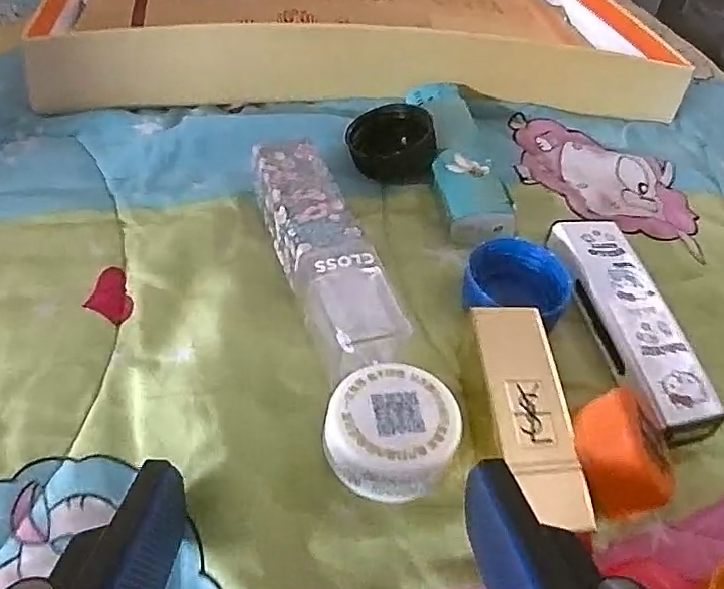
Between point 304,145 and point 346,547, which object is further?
point 304,145

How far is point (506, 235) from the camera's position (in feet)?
0.626

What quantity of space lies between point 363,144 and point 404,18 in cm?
13.5

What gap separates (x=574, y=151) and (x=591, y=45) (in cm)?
14.2

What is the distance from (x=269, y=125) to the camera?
0.686ft

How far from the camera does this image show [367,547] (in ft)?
0.394

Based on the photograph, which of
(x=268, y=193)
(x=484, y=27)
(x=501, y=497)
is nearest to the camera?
(x=501, y=497)

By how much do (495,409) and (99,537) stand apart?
84 mm

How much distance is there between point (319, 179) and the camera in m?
0.173

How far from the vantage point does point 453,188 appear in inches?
7.68

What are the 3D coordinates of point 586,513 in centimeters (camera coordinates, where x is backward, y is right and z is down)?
(-11.3, 4.6, 4.4)

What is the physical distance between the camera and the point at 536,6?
353mm

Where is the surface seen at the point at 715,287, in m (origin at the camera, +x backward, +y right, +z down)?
(-0.194, 0.126, -0.003)

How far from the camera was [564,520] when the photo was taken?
0.369ft

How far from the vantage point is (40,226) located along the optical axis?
167 mm

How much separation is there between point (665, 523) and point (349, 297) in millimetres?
97

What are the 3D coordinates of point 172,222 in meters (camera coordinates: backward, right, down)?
(-0.175, -0.056, -0.021)

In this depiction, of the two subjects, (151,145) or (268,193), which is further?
(151,145)

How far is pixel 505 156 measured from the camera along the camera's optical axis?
228mm

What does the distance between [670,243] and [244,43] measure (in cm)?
17.2

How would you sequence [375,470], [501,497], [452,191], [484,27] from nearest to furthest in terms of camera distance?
[501,497]
[375,470]
[452,191]
[484,27]

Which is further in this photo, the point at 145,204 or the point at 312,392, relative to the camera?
the point at 145,204

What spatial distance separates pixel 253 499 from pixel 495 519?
5.2cm
